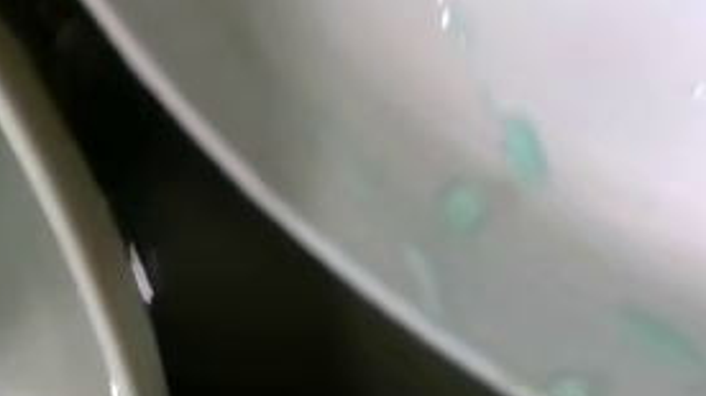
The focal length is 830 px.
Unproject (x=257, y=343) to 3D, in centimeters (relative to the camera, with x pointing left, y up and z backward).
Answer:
(1.1, -1.6, -9.2)

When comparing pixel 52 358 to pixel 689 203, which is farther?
pixel 52 358

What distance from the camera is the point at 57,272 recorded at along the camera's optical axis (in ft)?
0.305

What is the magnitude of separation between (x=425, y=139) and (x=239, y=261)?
0.026 meters

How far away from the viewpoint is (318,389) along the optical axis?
0.092m

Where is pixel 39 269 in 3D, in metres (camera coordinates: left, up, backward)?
(0.037, -0.008, -0.094)

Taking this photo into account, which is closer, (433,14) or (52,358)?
(433,14)

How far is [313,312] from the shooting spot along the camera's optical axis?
9.0cm

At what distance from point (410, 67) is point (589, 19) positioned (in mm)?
15

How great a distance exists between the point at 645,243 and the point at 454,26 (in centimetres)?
2.4

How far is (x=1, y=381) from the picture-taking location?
0.098 metres

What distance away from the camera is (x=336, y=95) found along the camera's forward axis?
7.7 cm

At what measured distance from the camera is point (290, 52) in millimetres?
78

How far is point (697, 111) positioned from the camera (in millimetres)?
72

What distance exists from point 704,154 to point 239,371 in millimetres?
50

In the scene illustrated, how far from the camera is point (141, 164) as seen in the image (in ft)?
0.294

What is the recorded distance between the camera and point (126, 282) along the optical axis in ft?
0.291

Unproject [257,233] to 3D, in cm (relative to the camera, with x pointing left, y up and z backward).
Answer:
(1.0, -0.4, -8.9)

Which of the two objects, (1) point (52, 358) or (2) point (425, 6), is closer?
(2) point (425, 6)

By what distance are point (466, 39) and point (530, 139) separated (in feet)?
0.033
